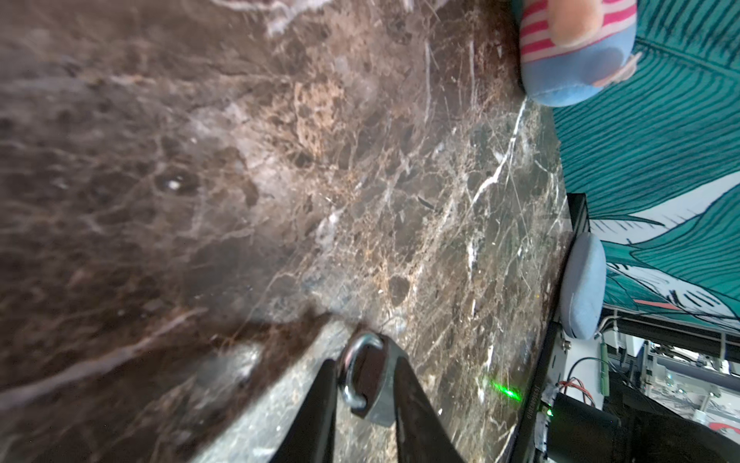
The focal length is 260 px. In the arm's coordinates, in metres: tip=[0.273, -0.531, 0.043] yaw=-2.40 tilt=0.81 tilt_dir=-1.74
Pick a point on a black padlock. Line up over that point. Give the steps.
Black padlock: at (368, 357)
Going straight down, the gripper lands at: (326, 350)
Error right in the picture ≈ 0.017 m
Error up in the picture ≈ -0.005 m
Picture right, in the arm's axes = (cos(yaw), sin(yaw)) = (cos(-2.40), sin(-2.40)) = (-0.737, -0.675)
Picture up, in the arm's axes = (-sin(yaw), cos(yaw)) = (0.675, -0.737)
Move = error right × picture right + error up × picture up = 0.017 × (-0.737, -0.675) + (-0.005) × (0.675, -0.737) = (-0.016, -0.008) m
Target = tip + move = (0.273, -0.531) + (-0.016, -0.008) = (0.257, -0.539) m
Distance to move = √((-0.016)² + (-0.008)²) = 0.018 m
Lined up to begin with (within 0.02 m)? 0.018 < 0.02, so yes
